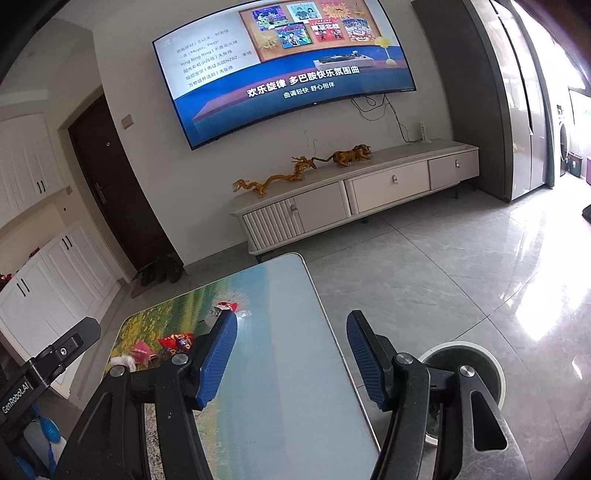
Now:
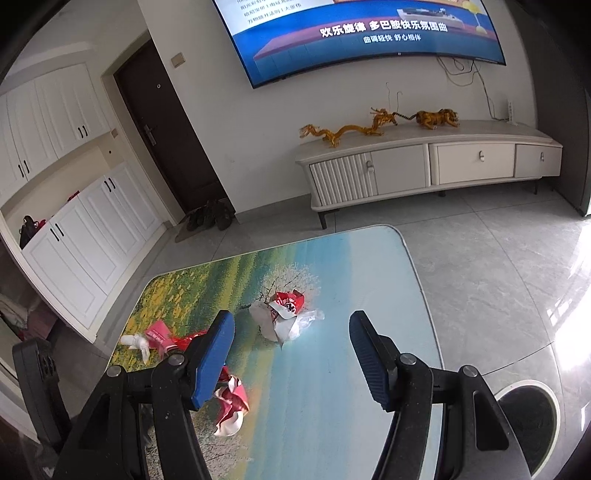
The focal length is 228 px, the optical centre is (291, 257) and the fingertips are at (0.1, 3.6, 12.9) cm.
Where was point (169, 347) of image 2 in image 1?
[152, 356]
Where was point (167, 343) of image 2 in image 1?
[151, 355]
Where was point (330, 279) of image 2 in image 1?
[255, 294]
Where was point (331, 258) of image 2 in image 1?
[256, 281]
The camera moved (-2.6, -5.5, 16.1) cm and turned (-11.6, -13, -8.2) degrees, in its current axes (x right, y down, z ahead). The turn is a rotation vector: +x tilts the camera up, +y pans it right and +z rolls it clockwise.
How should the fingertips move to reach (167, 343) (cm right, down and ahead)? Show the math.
Match in image 1: (151, 355)
Lens distortion: too large to triangulate
Estimated depth ≈ 29.0 cm
Right of the camera ≈ -18.8 cm
Down from the camera ≈ 13.1 cm
From the fingertips = (right, down, depth) - fingertips = (-18.8, 13.1, 29.0) - (0.1, 3.6, 12.9) = (-18.9, 9.5, 16.1) cm
Is that point where the fingertips would close? no
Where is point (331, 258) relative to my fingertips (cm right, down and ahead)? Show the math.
Match in image 1: (256, 281)
Lens distortion: small
Corrected for the turn = (256, 281) rotated by (11.6, 13, 8.2) degrees = (308, 233)
Parallax in y = 233 - 258 = -25 px
Pixels from centre = 233 - 257 = -24 px
Depth = (focal length * move down - pixels from centre * move ahead) / parallax = (228 * (-5.5) - (-24) * 16.1) / (-25) = (-1254 - (-386.4)) / (-25) = -867.6 / (-25) = 34.7 cm
Right of the camera = (x - centre x) * depth / focal length = (331 - 291) * 34.7 / 228 = 6.1 cm
Down from the camera = (y - centre y) * depth / focal length = (258 - 257) * 34.7 / 228 = 0.2 cm
From the fingertips = (right, down, depth) - fingertips = (6.1, 0.2, 34.7) - (0.1, 3.6, 12.9) = (6.0, -3.4, 21.8) cm
Is that point where the fingertips would close? no
